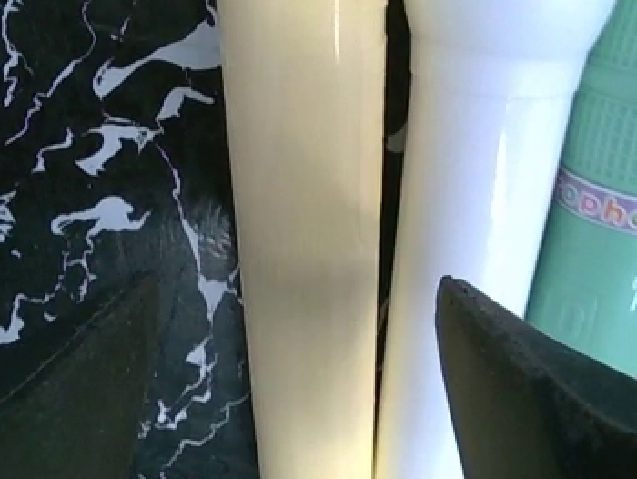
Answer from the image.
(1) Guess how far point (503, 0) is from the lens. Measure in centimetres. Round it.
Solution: around 13 centimetres
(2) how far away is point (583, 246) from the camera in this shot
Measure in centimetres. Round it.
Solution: around 17 centimetres
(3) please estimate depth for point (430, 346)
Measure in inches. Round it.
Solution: around 7 inches
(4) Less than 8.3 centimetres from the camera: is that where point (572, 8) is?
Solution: no
